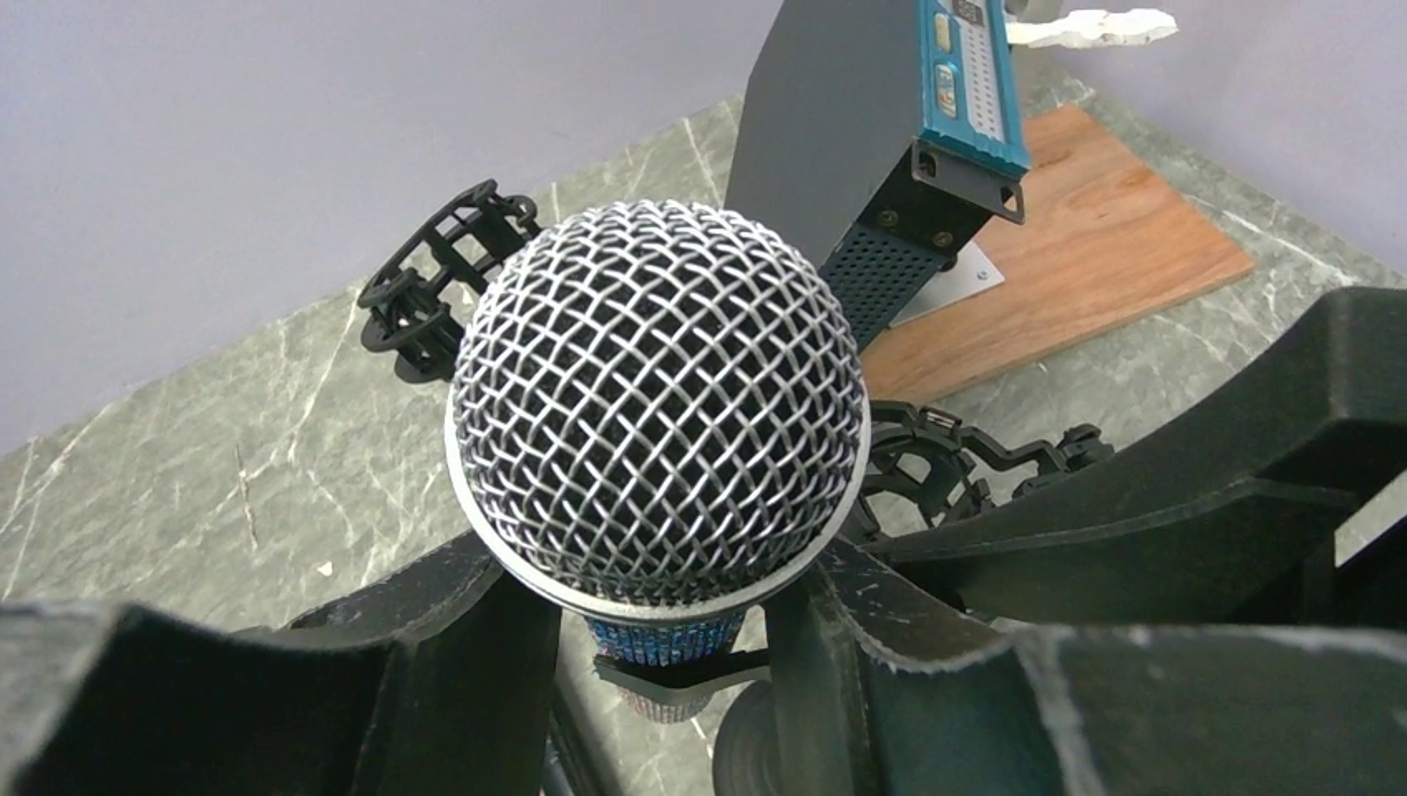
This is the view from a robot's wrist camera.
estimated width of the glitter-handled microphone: 5.5cm
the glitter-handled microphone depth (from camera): 8.3cm
